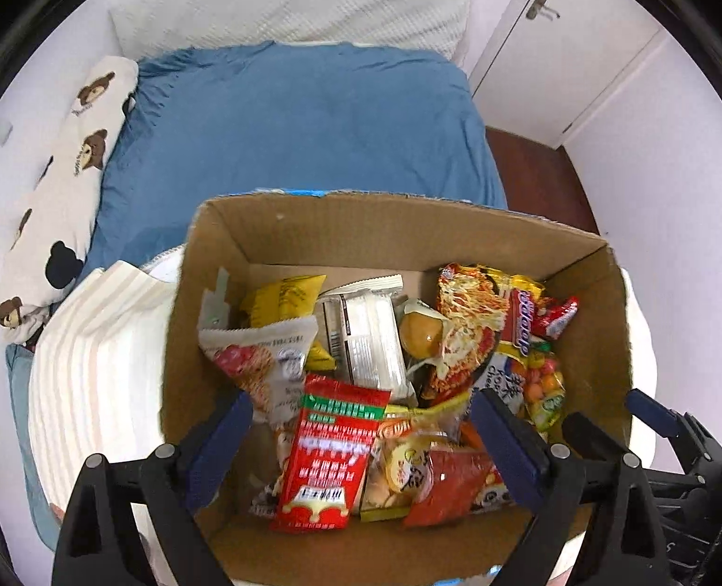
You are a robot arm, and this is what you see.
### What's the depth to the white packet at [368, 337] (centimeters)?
21.5 centimeters

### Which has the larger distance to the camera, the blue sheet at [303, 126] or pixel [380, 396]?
the blue sheet at [303, 126]

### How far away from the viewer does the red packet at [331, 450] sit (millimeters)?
166 millimeters

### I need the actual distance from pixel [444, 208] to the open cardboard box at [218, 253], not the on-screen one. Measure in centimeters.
15.9 centimeters

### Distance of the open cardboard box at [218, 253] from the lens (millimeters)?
190 millimeters

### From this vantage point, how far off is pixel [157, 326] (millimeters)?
207 millimeters

